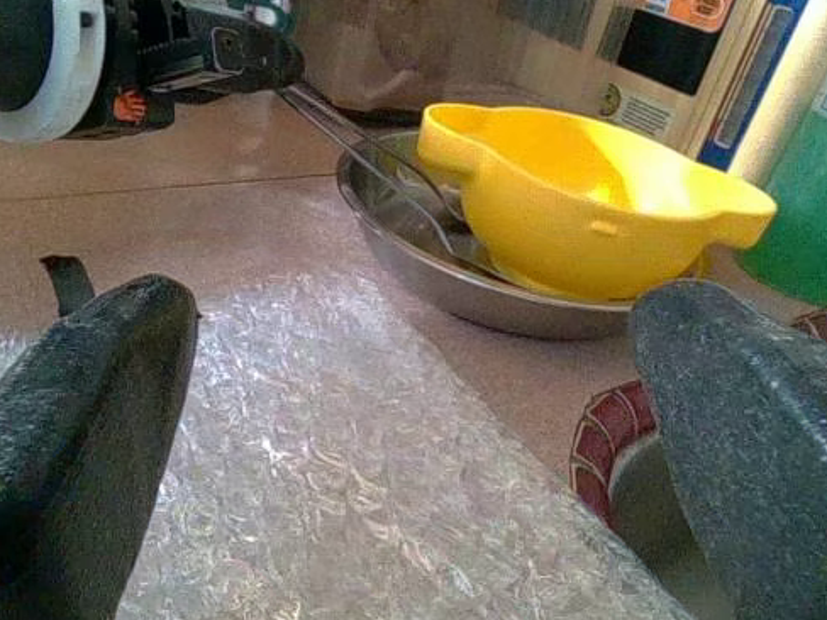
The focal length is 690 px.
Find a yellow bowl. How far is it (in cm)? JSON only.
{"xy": [588, 209], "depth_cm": 22.7}
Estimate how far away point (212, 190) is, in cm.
32.4
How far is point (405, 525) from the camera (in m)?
0.16
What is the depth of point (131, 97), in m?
0.21
